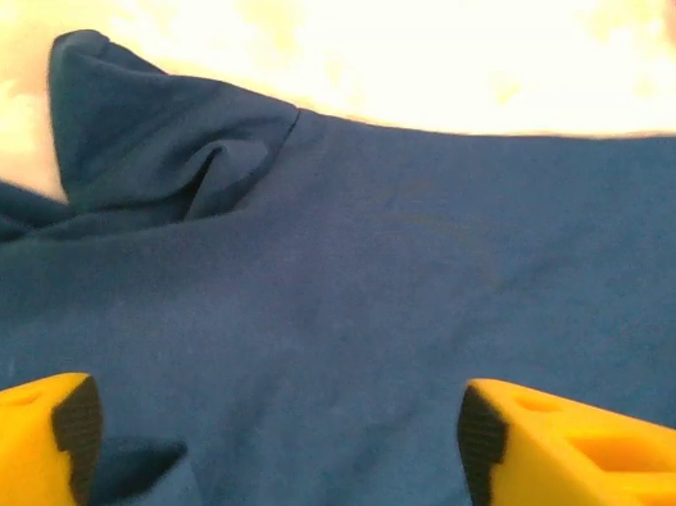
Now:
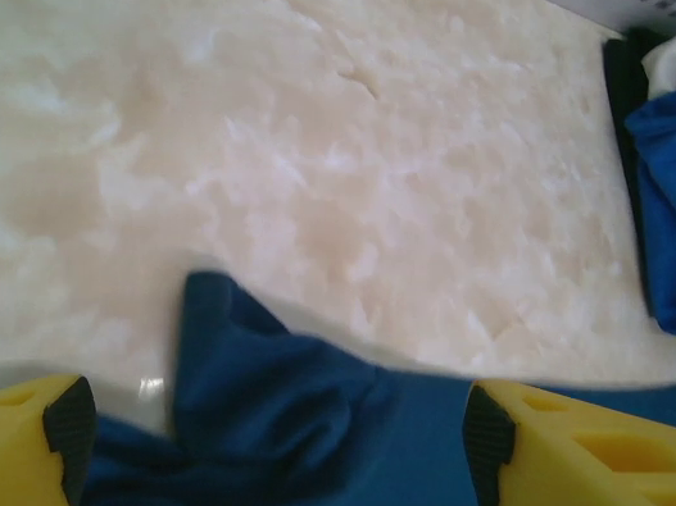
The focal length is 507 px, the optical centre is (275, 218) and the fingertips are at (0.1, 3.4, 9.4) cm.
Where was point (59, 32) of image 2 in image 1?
out of view
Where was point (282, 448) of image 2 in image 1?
[178, 181]
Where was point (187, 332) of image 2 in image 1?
[65, 91]
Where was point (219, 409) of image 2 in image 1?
[107, 155]
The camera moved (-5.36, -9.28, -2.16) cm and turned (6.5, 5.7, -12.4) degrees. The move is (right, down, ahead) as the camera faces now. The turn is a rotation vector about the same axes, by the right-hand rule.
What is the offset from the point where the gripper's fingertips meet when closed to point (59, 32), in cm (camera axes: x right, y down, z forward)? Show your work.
In image 1: out of view, so can't triangulate
Depth ~ 21.4 cm
Right of the camera = (x - centre x) * depth / focal length = (59 - 275) * 21.4 / 507 = -9.1 cm
Down from the camera = (y - centre y) * depth / focal length = (32 - 218) * 21.4 / 507 = -7.9 cm
Offset = (right, down, depth) - fingertips = (-9.1, -7.9, 21.4) - (0.1, 3.4, 9.4) = (-9.2, -11.3, 12.0) cm
If I closed now, would that point be between the fingertips? no
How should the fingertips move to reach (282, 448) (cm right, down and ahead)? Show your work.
In image 1: (178, 181)
Lens distortion: small
With the camera's turn undone = (178, 181) rotated by (-6.5, -5.7, 12.4) degrees = (130, 212)
Shift in y = 212 - 448 = -236 px
Pixels from centre = 212 - 218 = -6 px
Depth = (focal length * move down - pixels from centre * move ahead) / shift = (507 * (-9.28) - (-6) * (-2.16)) / (-236) = (-4704.96 - 12.96) / (-236) = -4717.92 / (-236) = 20.0 cm
Right of the camera = (x - centre x) * depth / focal length = (282 - 275) * 20.0 / 507 = 0.3 cm
Down from the camera = (y - centre y) * depth / focal length = (448 - 218) * 20.0 / 507 = 9.1 cm
Offset = (right, down, depth) - fingertips = (0.3, 9.1, 20.0) - (0.1, 3.4, 9.4) = (0.2, 5.7, 10.6) cm
If I closed now, would that point be between the fingertips? no
